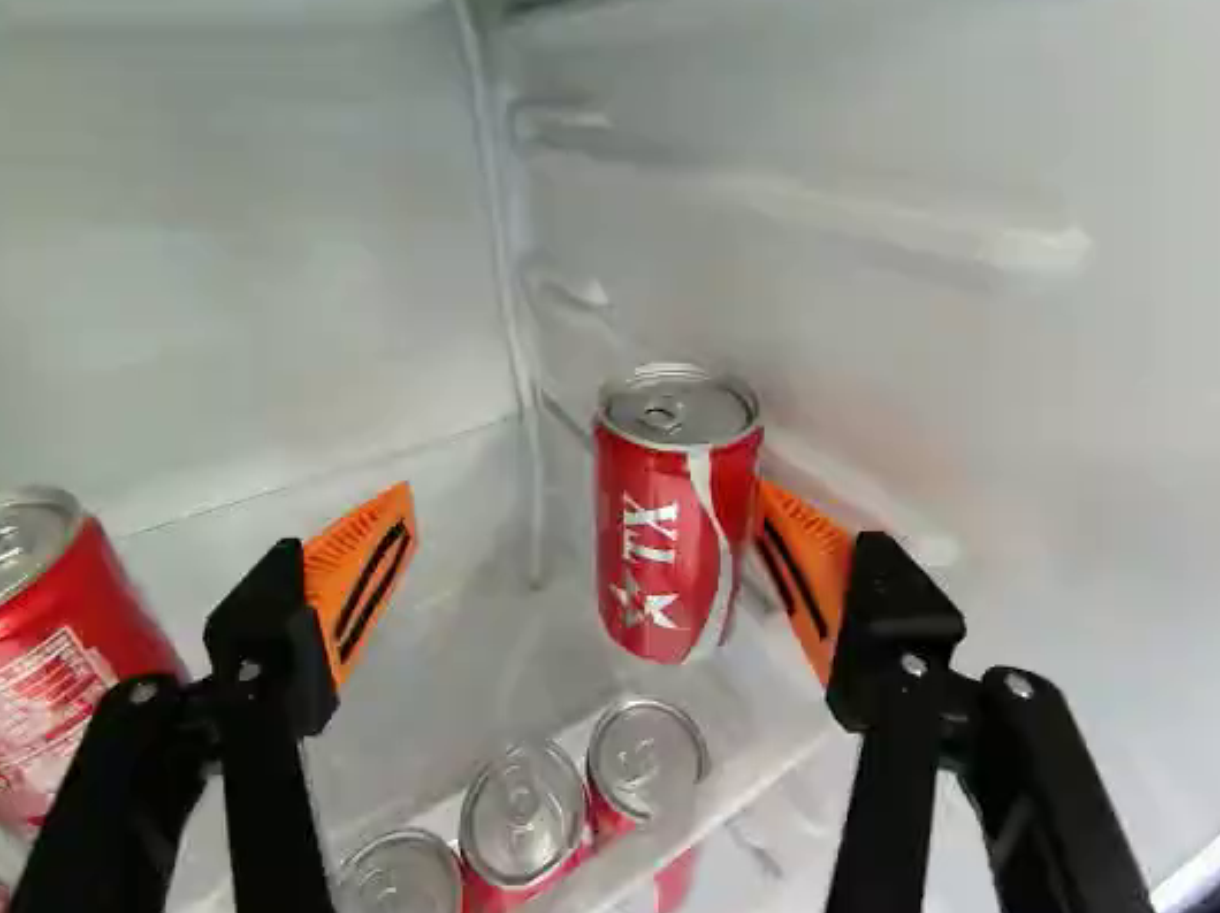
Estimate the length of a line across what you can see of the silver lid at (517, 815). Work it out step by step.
True size ≈ 5.0 cm
Edge pixels: (461, 815), (583, 815)
Apparent size = 583 - 461 = 122 px
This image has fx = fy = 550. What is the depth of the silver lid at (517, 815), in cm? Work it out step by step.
Depth = focal length × true size / apparent size = 550 × 5.0 / 122 = 22.5 cm
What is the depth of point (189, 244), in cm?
26.8
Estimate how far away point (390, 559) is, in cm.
16.9
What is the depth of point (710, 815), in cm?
16.7
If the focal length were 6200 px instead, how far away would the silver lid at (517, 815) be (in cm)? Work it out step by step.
Depth = focal length × true size / apparent size = 6200 × 5.0 / 122 = 254.1 cm
